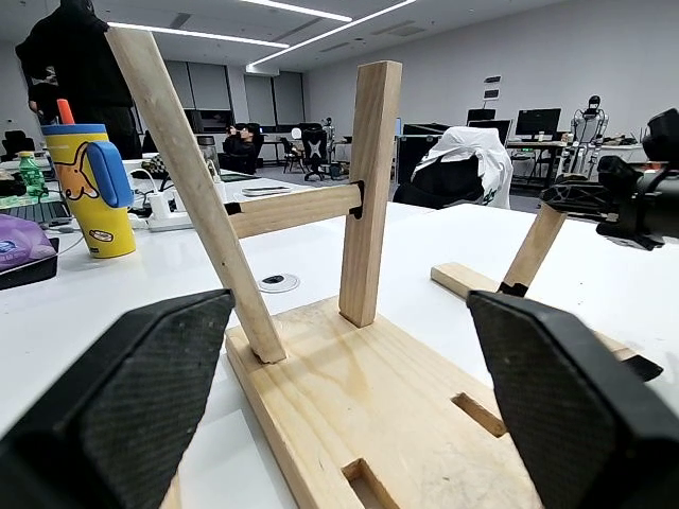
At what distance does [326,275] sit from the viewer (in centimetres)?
45.9

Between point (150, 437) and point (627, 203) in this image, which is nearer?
point (150, 437)

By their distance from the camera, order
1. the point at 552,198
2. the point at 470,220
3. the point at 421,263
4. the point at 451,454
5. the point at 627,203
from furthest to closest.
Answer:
the point at 470,220 → the point at 421,263 → the point at 552,198 → the point at 627,203 → the point at 451,454

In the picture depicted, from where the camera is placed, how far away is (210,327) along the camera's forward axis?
0.270ft

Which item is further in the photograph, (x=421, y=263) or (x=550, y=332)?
(x=421, y=263)

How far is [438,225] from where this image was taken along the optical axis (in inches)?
26.99

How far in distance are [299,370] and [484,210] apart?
0.714m

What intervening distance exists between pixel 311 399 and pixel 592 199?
283 mm

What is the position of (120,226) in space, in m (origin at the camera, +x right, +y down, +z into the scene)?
(-0.394, -0.088, 0.562)

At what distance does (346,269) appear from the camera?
286 millimetres

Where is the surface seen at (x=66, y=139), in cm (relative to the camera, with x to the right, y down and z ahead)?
(-42.3, -20.8, 48.4)

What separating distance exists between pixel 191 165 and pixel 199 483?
18.1cm

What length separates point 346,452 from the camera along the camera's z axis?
17.3 cm

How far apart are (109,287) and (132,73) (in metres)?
0.385

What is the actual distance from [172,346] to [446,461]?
0.156m

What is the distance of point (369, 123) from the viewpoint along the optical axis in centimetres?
24.5

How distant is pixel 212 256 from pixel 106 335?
150 millimetres

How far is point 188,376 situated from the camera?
0.073 metres

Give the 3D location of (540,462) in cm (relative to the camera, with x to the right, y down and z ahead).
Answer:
(3.9, 3.8, 6.5)

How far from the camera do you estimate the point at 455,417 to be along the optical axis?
19.2cm

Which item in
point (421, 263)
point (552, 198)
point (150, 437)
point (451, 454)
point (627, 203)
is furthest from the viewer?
point (421, 263)

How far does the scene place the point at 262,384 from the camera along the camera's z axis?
8.71 inches

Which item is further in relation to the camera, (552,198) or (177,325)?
(552,198)
